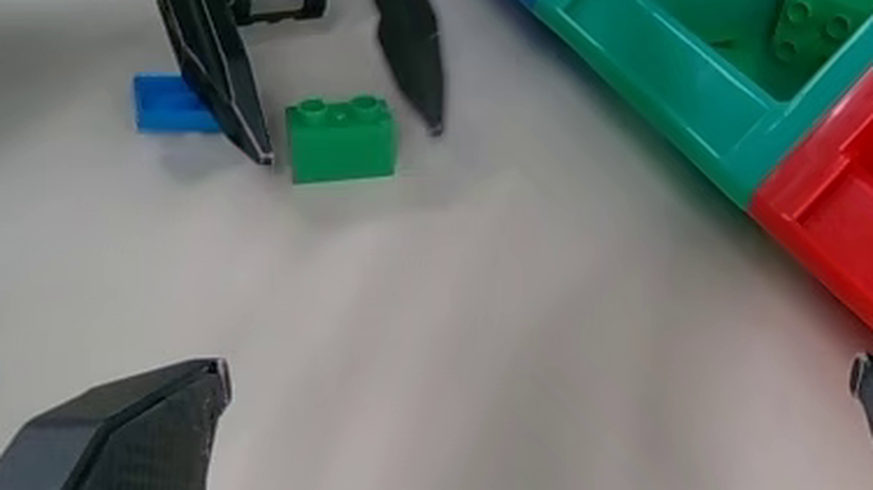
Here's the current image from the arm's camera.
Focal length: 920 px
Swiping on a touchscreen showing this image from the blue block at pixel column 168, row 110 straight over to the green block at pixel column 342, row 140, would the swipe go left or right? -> right
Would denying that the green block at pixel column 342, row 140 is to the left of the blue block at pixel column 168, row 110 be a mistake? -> no
